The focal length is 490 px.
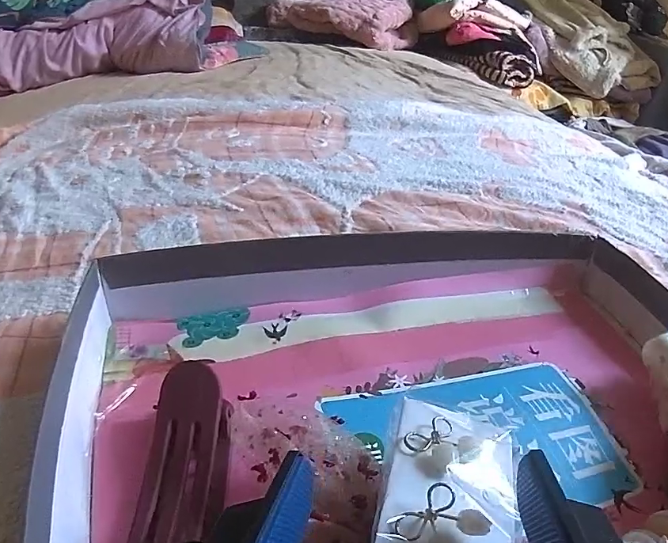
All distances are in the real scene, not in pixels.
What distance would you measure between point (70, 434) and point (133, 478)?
1.12 inches

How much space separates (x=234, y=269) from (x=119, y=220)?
15.1cm

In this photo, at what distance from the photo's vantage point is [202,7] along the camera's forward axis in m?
0.990

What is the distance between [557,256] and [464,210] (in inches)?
4.62

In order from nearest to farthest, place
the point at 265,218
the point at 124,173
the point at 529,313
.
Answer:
the point at 529,313 → the point at 265,218 → the point at 124,173

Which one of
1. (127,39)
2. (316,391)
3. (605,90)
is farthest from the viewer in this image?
(605,90)

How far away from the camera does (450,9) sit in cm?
141.3

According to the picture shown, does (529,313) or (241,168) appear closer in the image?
(529,313)

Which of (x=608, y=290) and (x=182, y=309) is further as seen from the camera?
(x=608, y=290)

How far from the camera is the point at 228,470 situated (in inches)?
6.22

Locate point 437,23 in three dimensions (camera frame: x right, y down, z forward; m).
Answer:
(0.315, -0.861, 1.492)

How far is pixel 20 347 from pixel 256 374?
13.2 centimetres

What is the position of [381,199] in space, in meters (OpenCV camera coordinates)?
(0.038, -0.058, 0.392)

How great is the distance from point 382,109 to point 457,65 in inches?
39.32

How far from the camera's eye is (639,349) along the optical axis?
24.3 cm

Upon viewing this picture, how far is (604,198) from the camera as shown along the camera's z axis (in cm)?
48.5

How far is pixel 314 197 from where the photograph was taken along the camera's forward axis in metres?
0.383

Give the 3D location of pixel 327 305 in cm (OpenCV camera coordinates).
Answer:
(-0.4, 1.8, 25.5)

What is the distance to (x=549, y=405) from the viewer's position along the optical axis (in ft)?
0.647

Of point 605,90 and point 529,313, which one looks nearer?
point 529,313

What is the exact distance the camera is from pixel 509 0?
1507 millimetres

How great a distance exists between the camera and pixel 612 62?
1.391 meters

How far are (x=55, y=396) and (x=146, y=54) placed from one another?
1.042 m
